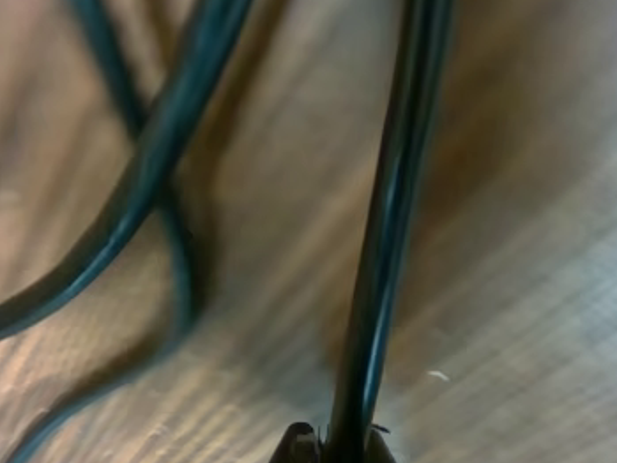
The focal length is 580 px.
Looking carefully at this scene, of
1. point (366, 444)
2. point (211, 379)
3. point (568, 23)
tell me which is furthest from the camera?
point (211, 379)

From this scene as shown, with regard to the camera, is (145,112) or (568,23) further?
(145,112)

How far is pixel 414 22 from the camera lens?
0.217 ft

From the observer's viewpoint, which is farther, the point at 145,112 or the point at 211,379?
the point at 211,379

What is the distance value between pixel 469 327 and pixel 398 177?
28 mm

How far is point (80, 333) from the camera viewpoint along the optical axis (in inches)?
4.54

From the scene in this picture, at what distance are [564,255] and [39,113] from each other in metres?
0.080

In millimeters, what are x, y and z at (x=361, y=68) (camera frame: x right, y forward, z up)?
(7, 72, 20)

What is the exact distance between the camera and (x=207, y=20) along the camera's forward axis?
0.073 meters

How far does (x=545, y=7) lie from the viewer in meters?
0.062

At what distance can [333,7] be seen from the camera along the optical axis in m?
0.069

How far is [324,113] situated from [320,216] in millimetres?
16

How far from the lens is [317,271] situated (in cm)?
9.1

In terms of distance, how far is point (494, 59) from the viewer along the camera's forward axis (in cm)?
6.6

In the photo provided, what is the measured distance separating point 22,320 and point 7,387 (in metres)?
0.029

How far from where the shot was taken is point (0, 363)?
0.422ft

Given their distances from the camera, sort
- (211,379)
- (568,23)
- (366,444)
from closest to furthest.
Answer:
(568,23), (366,444), (211,379)

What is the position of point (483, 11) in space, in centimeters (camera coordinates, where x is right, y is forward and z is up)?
(2.0, 6.4, 2.5)

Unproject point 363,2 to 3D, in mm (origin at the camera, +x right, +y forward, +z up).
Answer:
(7, 68, 27)

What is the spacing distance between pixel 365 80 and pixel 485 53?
0.59 inches

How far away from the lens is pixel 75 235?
0.334ft
